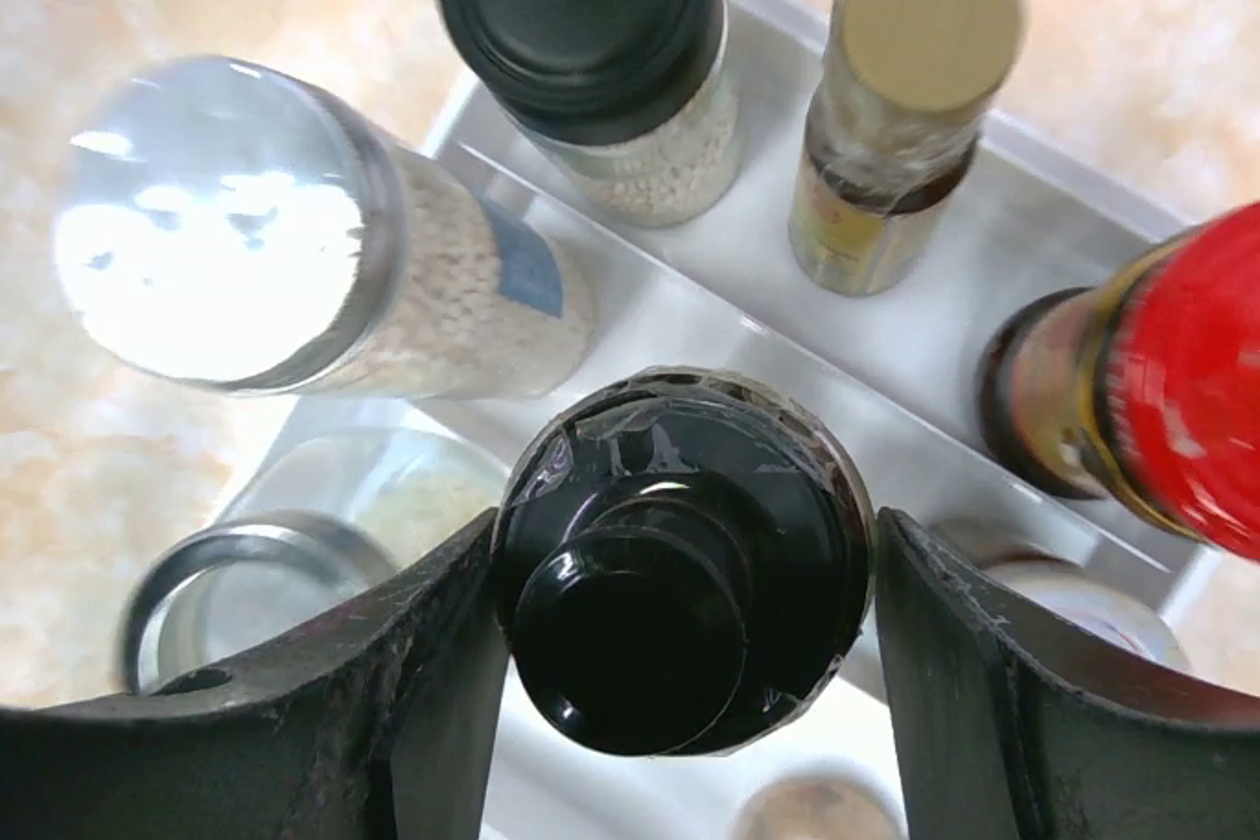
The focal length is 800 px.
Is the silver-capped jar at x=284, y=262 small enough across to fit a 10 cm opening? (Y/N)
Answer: Y
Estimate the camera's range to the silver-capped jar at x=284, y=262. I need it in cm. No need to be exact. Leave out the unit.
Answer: 13
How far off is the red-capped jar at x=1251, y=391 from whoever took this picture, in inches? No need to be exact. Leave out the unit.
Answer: 5
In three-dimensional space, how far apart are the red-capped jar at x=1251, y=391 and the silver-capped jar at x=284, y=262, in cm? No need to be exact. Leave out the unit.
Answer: 16
